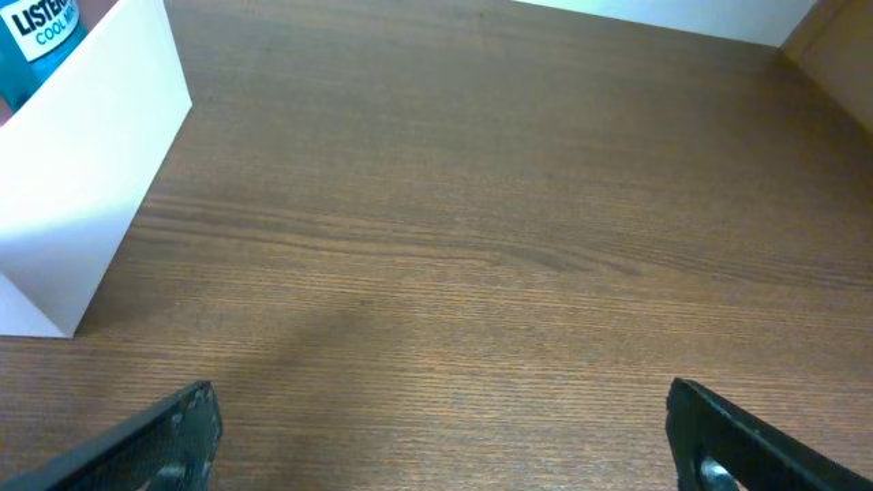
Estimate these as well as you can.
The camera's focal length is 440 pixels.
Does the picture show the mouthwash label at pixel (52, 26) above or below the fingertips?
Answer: In the picture, the mouthwash label at pixel (52, 26) is above the fingertips.
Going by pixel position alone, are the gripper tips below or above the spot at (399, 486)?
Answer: The gripper tips appear above the spot at (399, 486) in the picture.
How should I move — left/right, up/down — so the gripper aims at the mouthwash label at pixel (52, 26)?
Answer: 18.7 centimetres left and 7.9 centimetres up to line up with the mouthwash label at pixel (52, 26).
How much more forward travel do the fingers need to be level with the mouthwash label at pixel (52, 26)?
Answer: Approx. 16.7 centimetres.
